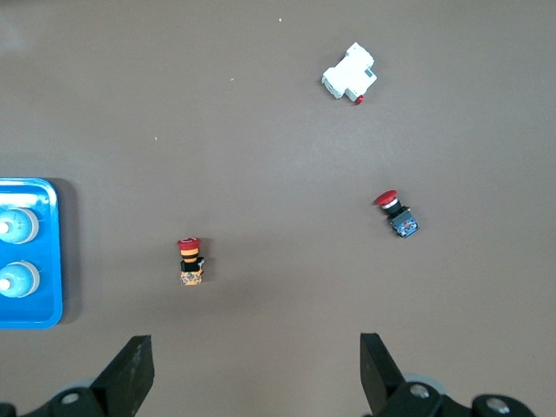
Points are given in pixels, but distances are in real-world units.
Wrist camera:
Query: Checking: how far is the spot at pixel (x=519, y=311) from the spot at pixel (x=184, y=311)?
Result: I'd say 602 millimeters.
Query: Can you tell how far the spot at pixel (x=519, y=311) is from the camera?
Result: 623 millimeters from the camera.
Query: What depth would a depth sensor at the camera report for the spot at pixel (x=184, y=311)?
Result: Looks like 637 millimeters.
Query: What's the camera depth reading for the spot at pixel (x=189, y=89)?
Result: About 610 millimeters.
